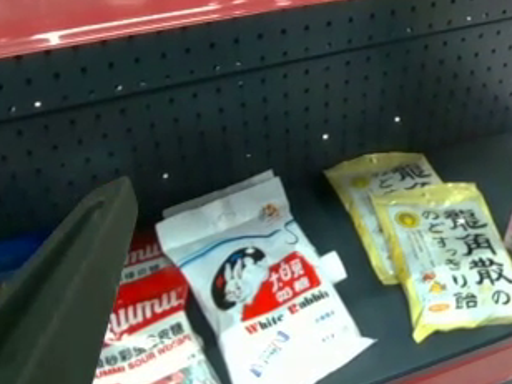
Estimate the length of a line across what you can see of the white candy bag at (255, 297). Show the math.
True size: about 11.8 cm
Endpoints: (209, 321), (319, 266)
Size in the image = sqrt((319 - 209)^2 + (321 - 266)^2) = 123 px
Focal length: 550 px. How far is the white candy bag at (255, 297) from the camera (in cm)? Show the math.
Depth = focal length * true size / size in the image = 550 * 11.8 / 123 = 52.8 cm
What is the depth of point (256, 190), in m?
0.582
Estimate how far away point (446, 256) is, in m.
0.572
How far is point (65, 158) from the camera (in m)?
0.553
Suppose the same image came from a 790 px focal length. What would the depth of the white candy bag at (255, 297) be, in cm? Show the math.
Depth = focal length * true size / size in the image = 790 * 11.8 / 123 = 75.8 cm
